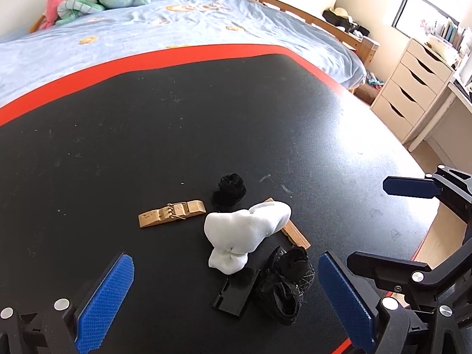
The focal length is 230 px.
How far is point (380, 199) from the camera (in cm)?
25.0
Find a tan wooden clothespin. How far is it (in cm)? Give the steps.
Position in the image: (171, 213)
Endpoints: (138, 219), (204, 206)
Span in pixels = √((204 − 138)² + (219 − 206)²) = 67 px
Actual span ≈ 5.9 cm
Depth = focal length × actual span ÷ span in pixels = 230 × 5.9 ÷ 67 = 20.3 cm
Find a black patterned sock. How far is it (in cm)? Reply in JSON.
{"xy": [288, 285], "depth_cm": 15.0}
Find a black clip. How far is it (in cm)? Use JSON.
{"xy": [236, 293], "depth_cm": 16.0}
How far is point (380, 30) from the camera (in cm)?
129.8
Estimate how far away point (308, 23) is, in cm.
86.8
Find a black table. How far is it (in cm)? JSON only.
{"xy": [111, 134], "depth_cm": 23.9}
